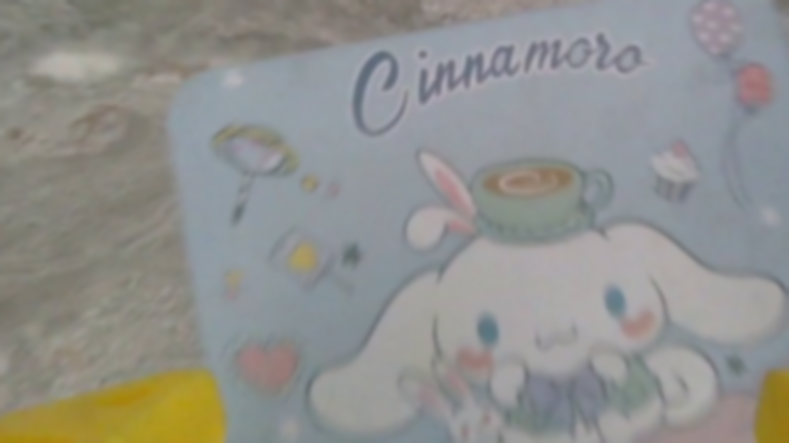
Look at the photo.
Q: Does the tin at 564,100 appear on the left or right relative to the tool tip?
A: right
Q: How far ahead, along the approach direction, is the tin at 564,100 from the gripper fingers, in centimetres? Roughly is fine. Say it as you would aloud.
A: nine centimetres
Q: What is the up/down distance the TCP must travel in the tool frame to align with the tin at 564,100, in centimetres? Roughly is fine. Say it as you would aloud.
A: up: two centimetres
